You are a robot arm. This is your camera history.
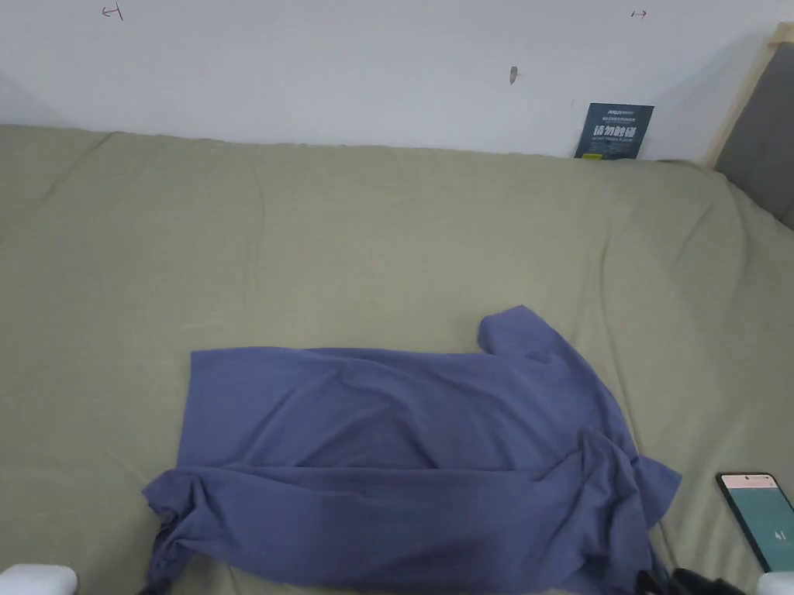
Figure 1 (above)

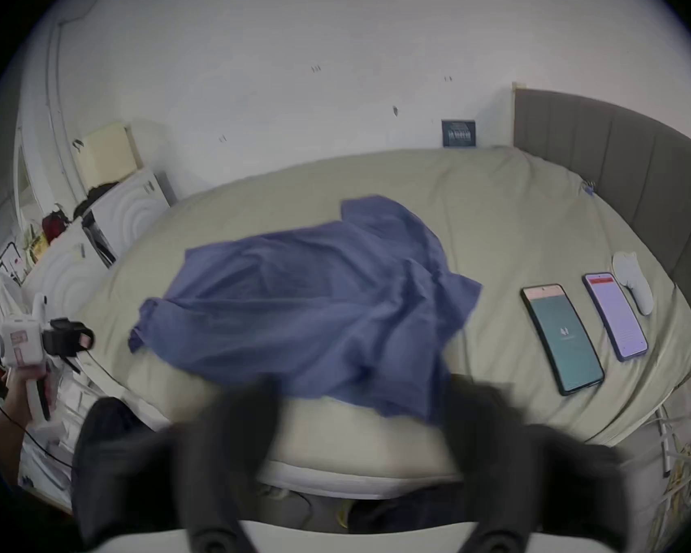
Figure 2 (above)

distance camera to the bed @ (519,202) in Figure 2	0.41 metres
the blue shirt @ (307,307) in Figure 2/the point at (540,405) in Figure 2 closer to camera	the point at (540,405) in Figure 2
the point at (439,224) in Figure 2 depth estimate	0.42 metres
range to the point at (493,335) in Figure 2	0.24 metres
